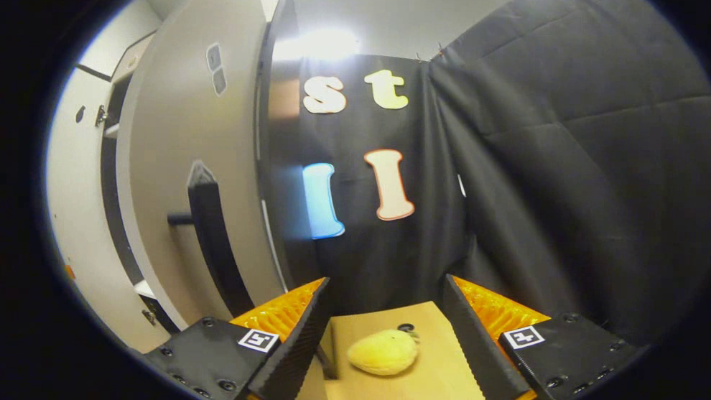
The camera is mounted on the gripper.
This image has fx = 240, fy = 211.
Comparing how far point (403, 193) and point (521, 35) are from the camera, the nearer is point (521, 35).
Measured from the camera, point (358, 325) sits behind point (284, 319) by 613 millimetres.
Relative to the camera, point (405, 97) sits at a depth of 991 millimetres.
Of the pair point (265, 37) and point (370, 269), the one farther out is point (370, 269).
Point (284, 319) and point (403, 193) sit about 830 millimetres from each other.
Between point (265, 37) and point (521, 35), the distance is 777 millimetres.
